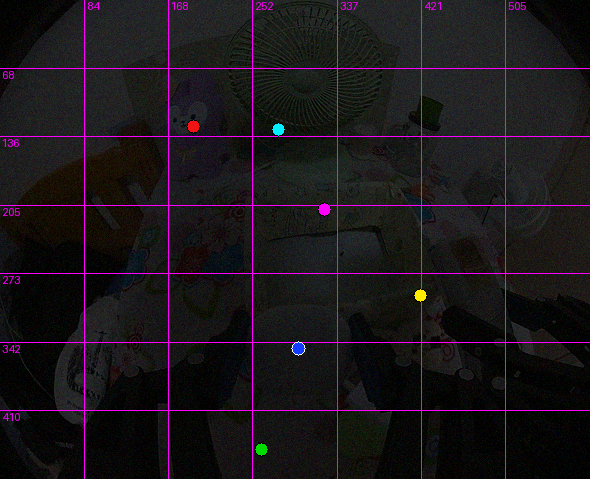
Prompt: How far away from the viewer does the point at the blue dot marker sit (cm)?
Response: ~9.7 cm.

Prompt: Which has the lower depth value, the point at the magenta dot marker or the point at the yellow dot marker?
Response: The point at the yellow dot marker.

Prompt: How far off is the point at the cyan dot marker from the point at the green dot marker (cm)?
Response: ~42.8 cm.

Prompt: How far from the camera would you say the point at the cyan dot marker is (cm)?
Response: ~30.3 cm.

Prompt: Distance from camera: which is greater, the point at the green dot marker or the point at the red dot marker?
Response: The point at the red dot marker.

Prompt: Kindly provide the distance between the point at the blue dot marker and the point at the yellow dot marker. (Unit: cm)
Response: ~14.6 cm.

